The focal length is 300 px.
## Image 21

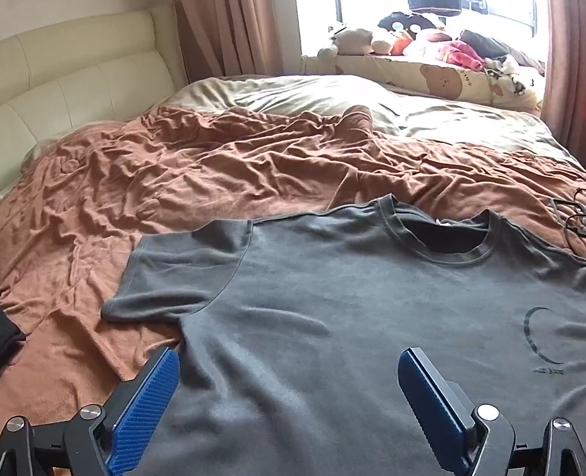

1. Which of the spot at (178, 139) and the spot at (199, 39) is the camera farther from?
the spot at (199, 39)
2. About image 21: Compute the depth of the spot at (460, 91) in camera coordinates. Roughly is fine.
1105mm
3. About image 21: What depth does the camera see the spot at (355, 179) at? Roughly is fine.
547mm
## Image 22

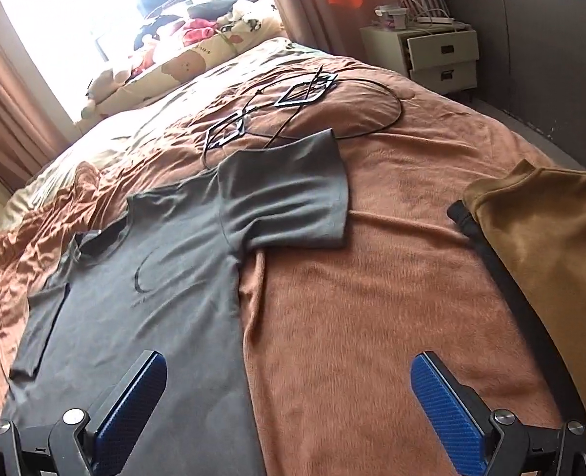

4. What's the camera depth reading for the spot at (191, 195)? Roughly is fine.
469mm
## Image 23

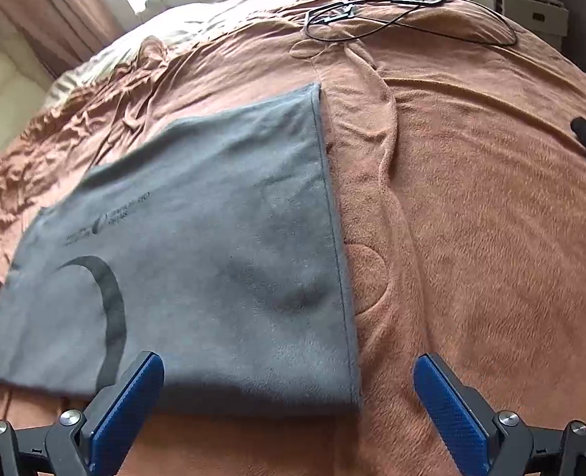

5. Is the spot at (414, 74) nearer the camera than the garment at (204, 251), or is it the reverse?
the garment at (204, 251)
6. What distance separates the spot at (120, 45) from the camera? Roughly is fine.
766mm
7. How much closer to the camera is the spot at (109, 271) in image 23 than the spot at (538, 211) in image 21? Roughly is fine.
91mm
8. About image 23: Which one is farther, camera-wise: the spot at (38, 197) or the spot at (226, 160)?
the spot at (38, 197)
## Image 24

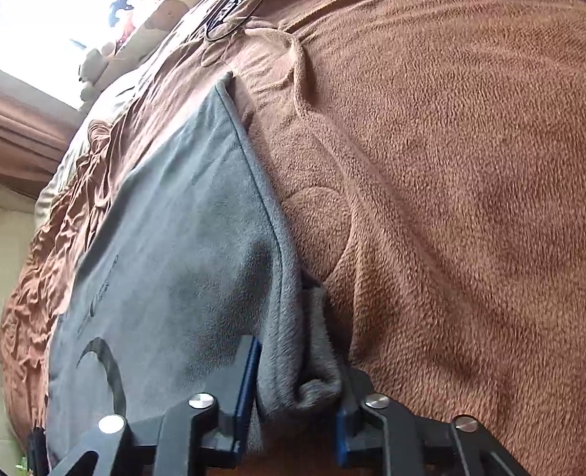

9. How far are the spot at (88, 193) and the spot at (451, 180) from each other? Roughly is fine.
680mm
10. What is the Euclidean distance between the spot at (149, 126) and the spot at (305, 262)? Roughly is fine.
397mm
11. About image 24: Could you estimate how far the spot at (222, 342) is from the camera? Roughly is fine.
148mm
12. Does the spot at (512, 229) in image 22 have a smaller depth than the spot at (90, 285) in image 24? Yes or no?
yes
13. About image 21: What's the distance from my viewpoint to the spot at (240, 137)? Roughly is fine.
796mm
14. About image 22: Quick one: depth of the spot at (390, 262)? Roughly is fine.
260mm
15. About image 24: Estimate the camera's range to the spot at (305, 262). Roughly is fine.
149mm
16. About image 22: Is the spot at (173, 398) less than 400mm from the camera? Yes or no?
yes
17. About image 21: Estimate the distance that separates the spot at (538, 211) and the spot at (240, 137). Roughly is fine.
706mm
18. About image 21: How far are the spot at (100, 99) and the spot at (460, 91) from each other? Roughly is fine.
1570mm
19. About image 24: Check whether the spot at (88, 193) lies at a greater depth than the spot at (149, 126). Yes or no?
yes
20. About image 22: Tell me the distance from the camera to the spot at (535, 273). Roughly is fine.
167mm
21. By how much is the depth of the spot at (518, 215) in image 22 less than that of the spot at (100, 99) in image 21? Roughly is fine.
894mm
